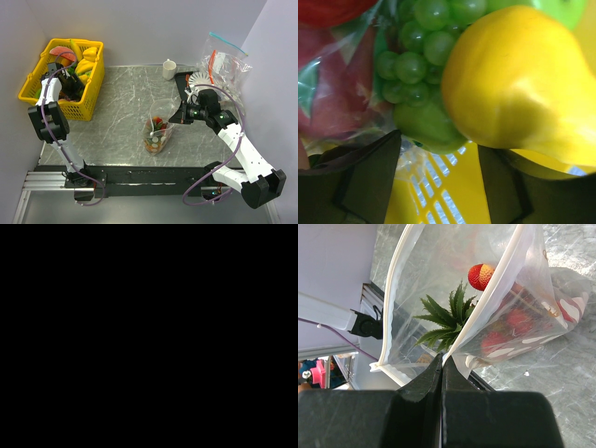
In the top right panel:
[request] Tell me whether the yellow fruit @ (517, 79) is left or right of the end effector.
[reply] right
